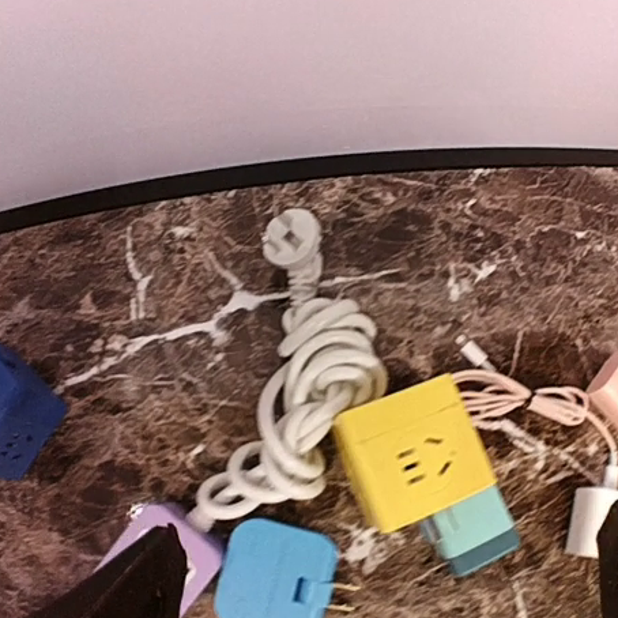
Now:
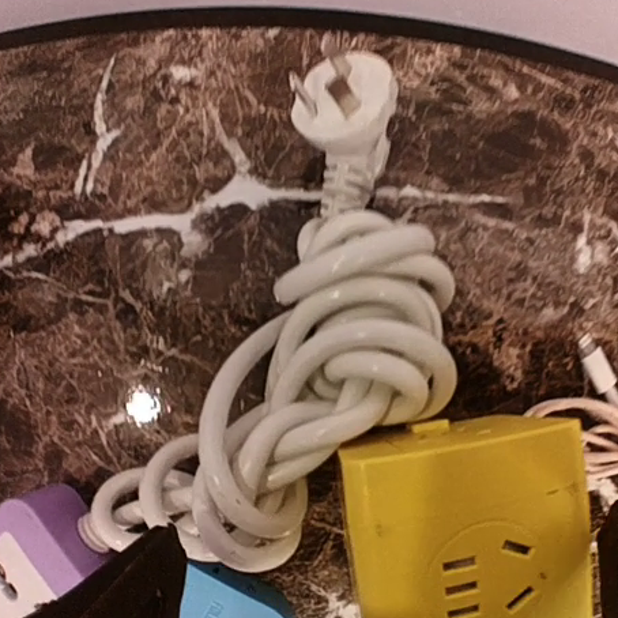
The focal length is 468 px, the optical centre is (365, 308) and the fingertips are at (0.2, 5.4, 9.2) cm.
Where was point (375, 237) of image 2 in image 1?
[325, 311]
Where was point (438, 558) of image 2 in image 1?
[393, 453]
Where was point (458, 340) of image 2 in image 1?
[386, 358]
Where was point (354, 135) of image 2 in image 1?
[303, 259]
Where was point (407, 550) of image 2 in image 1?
[376, 451]
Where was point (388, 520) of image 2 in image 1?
[363, 437]
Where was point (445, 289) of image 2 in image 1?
[371, 330]
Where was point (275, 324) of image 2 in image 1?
[283, 369]
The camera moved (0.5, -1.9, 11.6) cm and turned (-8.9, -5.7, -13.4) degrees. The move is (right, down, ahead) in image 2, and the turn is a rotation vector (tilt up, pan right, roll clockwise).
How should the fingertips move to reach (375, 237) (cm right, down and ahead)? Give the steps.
Same point in image 1: (325, 311)
Lens distortion: small
With the camera's turn undone = (325, 311) rotated by (8.9, 5.7, 13.4) degrees = (380, 234)
Shift in x = 380 - 375 = 5 px, too small to triangulate
Depth by eye: about 12.2 cm
Right of the camera = (x - centre x) * depth / focal length = (375 - 365) * 12.2 / 468 = 0.3 cm
Down from the camera = (y - centre y) * depth / focal length = (237 - 308) * 12.2 / 468 = -1.9 cm
From the fingertips = (right, down, depth) - fingertips = (0.3, -1.9, 12.2) - (0.2, 5.4, 9.2) = (0.1, -7.3, 3.0) cm
Is that point where the fingertips would close? no
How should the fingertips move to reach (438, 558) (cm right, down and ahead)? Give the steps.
Same point in image 1: (393, 453)
Lens distortion: too large to triangulate
Depth by eye: about 9.2 cm
Right of the camera: about 1.6 cm
Down from the camera: about 5.5 cm
From the fingertips = (right, down, depth) - fingertips = (1.6, 5.5, 9.2) - (0.2, 5.4, 9.2) = (1.4, 0.1, 0.0) cm
Is that point where the fingertips would close? yes
